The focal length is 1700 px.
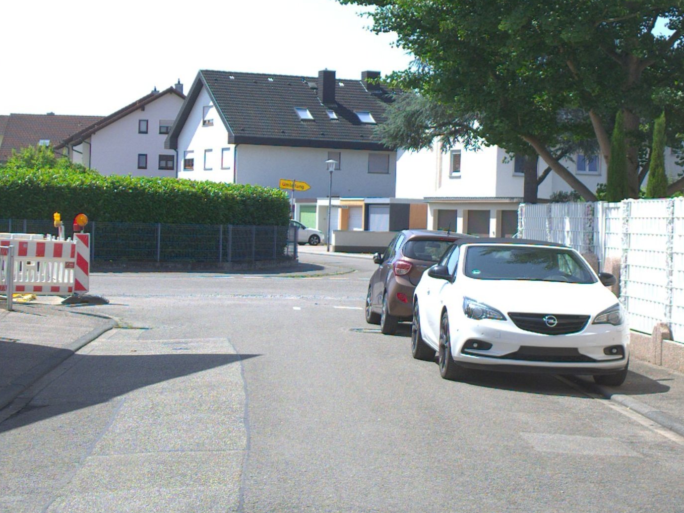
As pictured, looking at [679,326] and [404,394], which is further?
[679,326]

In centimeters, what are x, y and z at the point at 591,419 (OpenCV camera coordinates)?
(208, 135, 1429)

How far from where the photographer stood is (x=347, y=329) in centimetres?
2458

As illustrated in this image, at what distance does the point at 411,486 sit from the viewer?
982 centimetres

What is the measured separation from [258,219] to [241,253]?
153cm

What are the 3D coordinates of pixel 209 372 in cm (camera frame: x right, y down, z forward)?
(-133, 116, 1701)

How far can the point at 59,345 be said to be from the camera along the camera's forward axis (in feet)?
65.0

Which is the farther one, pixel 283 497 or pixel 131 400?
pixel 131 400

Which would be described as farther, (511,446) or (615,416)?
(615,416)

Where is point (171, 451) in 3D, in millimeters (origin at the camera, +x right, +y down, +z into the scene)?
(-1112, 1265, 11098)

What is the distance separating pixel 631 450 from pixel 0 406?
17.0 ft

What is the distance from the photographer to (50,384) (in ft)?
53.0

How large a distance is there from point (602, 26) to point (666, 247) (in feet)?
19.1

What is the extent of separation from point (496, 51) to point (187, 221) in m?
19.8

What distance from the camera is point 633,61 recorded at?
2885cm

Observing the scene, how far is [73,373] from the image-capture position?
17246 mm

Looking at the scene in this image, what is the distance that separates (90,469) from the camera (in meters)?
10.5

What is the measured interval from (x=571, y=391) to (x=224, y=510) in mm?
8575

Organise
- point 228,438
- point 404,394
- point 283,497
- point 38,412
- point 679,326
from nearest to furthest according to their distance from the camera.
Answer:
point 283,497
point 228,438
point 38,412
point 404,394
point 679,326

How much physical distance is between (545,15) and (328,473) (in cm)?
1629

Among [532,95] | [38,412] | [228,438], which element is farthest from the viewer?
[532,95]

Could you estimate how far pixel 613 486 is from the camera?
410 inches

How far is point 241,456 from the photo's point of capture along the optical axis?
1086 cm
